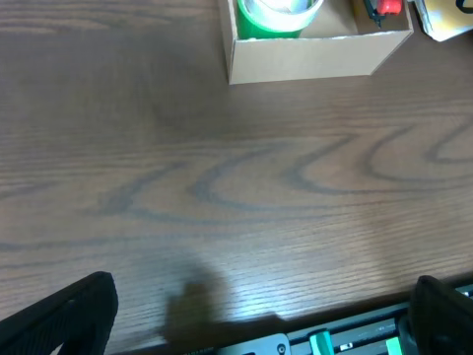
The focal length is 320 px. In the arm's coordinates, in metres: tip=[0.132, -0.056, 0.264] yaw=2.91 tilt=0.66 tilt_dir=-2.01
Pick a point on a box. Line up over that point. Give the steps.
Box: at (343, 47)
Spot straight below the gripper: (223, 251)
Gap right in the picture ≈ 0.117 m
Gap up in the picture ≈ 0.215 m
Picture right, in the arm's axes = (cos(yaw), sin(yaw)) = (cos(2.91), sin(2.91)) = (-0.973, 0.230)
Picture up, in the arm's axes = (-sin(yaw), cos(yaw)) = (-0.230, -0.973)
Move = gap right · picture right + gap up · picture up = 0.117 · (-0.973, 0.230) + 0.215 · (-0.230, -0.973) = (-0.163, -0.182) m
Target = tip + move = (0.132, -0.056) + (-0.163, -0.182) = (-0.031, -0.238) m
Distance to move = √((-0.163)² + (-0.182)²) = 0.244 m
Lined up to begin with (within 0.02 m)? 0.244 ≥ 0.02, so no
